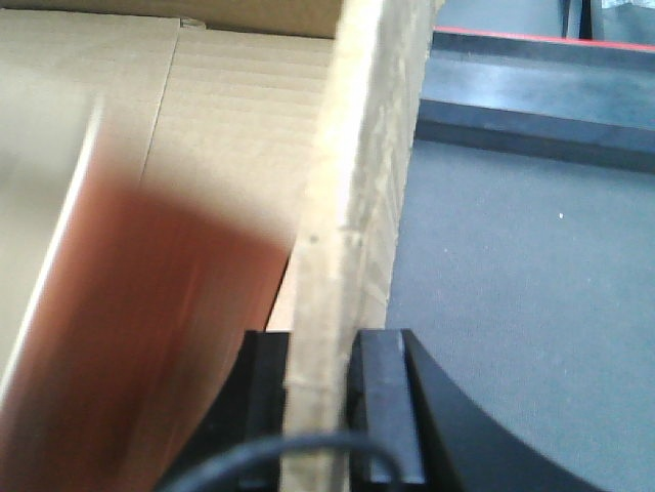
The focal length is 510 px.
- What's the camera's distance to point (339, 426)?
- It's 8.6 centimeters away.
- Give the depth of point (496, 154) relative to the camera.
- Approximately 80.0 centimeters.
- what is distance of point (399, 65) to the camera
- It's roughly 12.3 centimeters from the lens.
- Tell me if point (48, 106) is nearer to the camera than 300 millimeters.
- yep
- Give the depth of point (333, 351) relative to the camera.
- Roughly 8.2 centimeters from the viewpoint.
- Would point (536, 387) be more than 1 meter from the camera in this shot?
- nope
